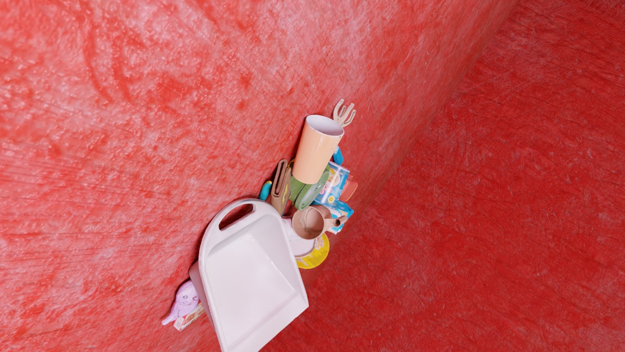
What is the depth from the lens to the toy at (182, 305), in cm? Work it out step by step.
Edges: (189, 280), (166, 324)
Physical size parallel to the image plane ~ 9.6 cm
Size in the image = sqrt((189 - 166)**2 + (324 - 280)**2) = 50 px
Focal length ~ 450 px
Depth = focal length * physical size / size in the image = 450 * 9.6 / 50 = 86.4 cm
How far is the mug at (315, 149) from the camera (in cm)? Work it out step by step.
Edges: (326, 116), (308, 184)
Physical size parallel to the image plane ~ 13.7 cm
Size in the image = sqrt((326 - 308)**2 + (184 - 116)**2) = 70 px
Depth = focal length * physical size / size in the image = 450 * 13.7 / 70 = 88.1 cm
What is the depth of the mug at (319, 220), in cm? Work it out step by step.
Edges: (300, 237), (344, 215)
Physical size parallel to the image plane ~ 12.6 cm
Size in the image = sqrt((344 - 300)**2 + (237 - 215)**2) = 49 px
Depth = focal length * physical size / size in the image = 450 * 12.6 / 49 = 115.7 cm
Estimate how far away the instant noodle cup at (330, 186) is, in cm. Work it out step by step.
Edges: (340, 165), (324, 204)
Physical size parallel to the image plane ~ 11.4 cm
Size in the image = sqrt((340 - 324)**2 + (204 - 165)**2) = 42 px
Depth = focal length * physical size / size in the image = 450 * 11.4 / 42 = 122.1 cm
